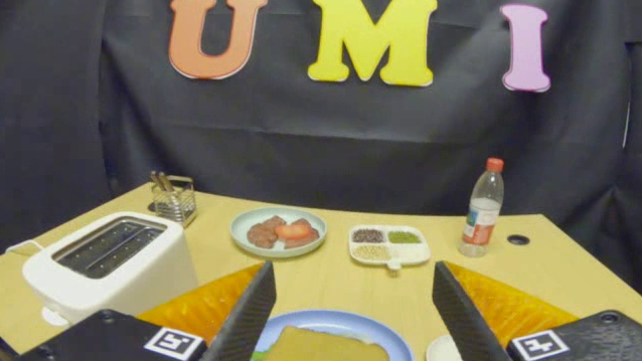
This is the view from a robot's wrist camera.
Is the round blue plate at x=399, y=360 less than 10 cm out from the lens? Write 1 for yes and 0 for no.

0

Under 49 cm from the camera, the divided white dish at x=388, y=244? Write 1 for yes and 0 for no.

0

Tell me whether the bread at x=323, y=360 is closer to the camera than the spot at pixel x=303, y=9. Write 1 for yes and 0 for no.

1

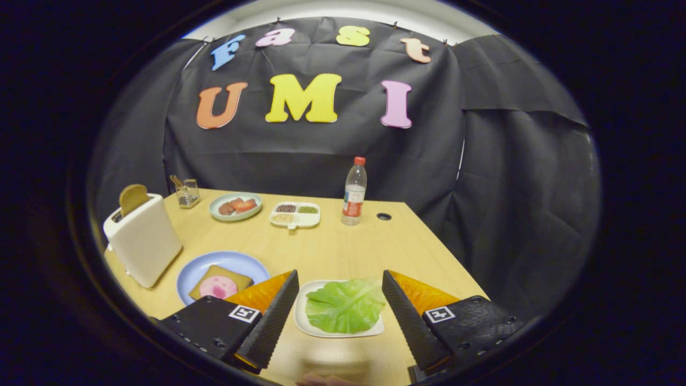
Is the desk at x=332, y=246 less than 20 cm out from the lens? Write 1 for yes and 0 for no.

0

Under 100 cm from the camera, the spot at pixel x=292, y=99? Write 1 for yes and 0 for no.

1

Tell me whether the white tray at x=302, y=316 is closer to the camera than the spot at pixel x=283, y=169. Write 1 for yes and 0 for no.

1

